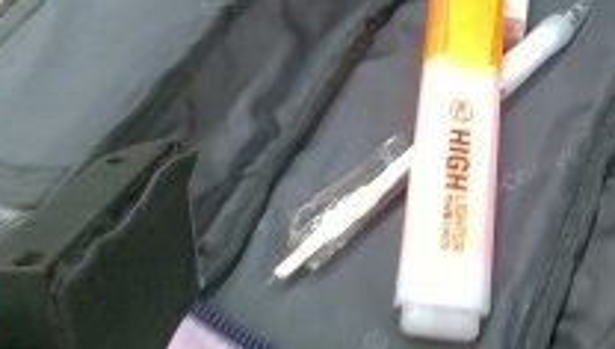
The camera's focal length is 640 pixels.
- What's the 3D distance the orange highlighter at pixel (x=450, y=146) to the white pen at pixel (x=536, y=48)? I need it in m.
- roughly 0.059 meters
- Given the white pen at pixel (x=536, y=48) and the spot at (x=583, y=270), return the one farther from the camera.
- Looks like the white pen at pixel (x=536, y=48).
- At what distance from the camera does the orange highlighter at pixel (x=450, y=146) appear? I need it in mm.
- 182 millimeters or so.
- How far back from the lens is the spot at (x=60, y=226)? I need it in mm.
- The depth is 80 millimeters.
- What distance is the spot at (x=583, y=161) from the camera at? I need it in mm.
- It's about 192 millimeters away.
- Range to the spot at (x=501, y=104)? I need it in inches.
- It's 8.3 inches away.
